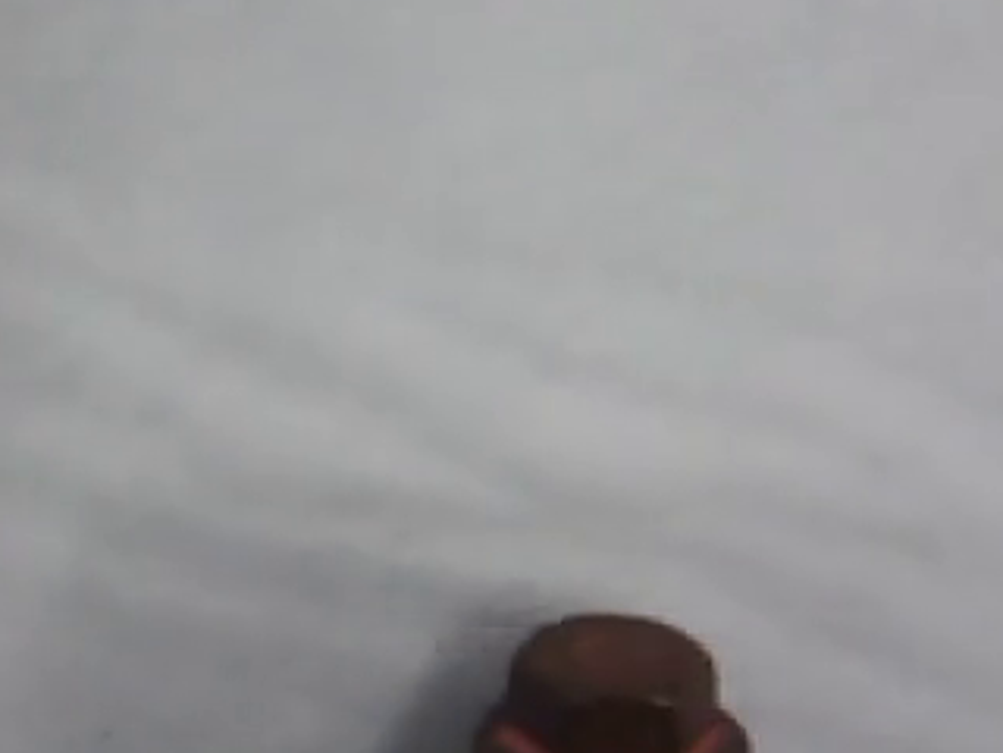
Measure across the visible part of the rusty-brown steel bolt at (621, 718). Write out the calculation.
Real span ≈ 1.7 cm
Edges: (490, 718), (728, 718)
Apparent span = 728 - 490 = 238 px
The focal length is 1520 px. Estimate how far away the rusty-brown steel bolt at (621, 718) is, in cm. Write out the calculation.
Distance = focal length · real span / apparent span = 1520 · 1.7 / 238 = 10.9 cm
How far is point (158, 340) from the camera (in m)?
0.114
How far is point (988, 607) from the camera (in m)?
0.139
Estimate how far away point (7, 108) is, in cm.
10.8
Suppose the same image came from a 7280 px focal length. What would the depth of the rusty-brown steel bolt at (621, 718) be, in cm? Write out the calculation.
Distance = focal length · real span / apparent span = 7280 · 1.7 / 238 = 52.0 cm
